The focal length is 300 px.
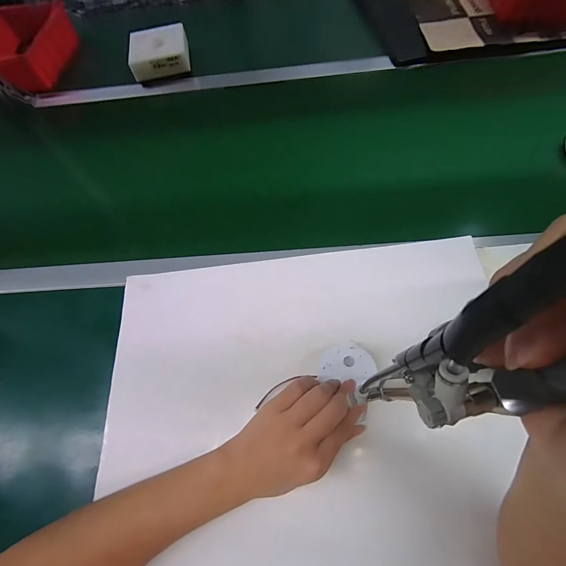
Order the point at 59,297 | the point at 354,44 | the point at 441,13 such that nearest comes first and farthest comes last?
the point at 59,297 → the point at 441,13 → the point at 354,44

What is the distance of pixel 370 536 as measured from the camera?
30.6 cm

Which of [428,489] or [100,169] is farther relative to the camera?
[100,169]

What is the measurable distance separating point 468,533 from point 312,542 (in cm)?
14.8

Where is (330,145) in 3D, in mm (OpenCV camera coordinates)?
(119, -342, 749)

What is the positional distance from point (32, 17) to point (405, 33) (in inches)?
34.21

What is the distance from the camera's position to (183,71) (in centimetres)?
63.8

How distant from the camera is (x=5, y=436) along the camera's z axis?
362 millimetres

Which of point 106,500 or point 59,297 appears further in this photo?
point 59,297

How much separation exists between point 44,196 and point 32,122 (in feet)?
0.74

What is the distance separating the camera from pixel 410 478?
316 millimetres

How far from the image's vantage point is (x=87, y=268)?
45.2 cm

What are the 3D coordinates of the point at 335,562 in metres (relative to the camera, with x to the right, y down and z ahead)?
(0.052, 0.278, 0.300)

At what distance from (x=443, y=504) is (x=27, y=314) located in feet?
1.81

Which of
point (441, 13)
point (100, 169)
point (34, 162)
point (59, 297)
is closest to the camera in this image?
point (59, 297)

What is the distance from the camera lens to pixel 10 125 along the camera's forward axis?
0.71m

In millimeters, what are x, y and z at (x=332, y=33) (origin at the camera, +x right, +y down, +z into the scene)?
(269, -1358, 1644)

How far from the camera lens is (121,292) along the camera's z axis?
16.52 inches

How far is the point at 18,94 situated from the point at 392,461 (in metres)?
0.96

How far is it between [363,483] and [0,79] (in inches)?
38.22

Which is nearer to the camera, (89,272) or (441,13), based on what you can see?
(89,272)

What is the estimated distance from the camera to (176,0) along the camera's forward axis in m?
1.54

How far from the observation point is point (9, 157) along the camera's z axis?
2.584 ft
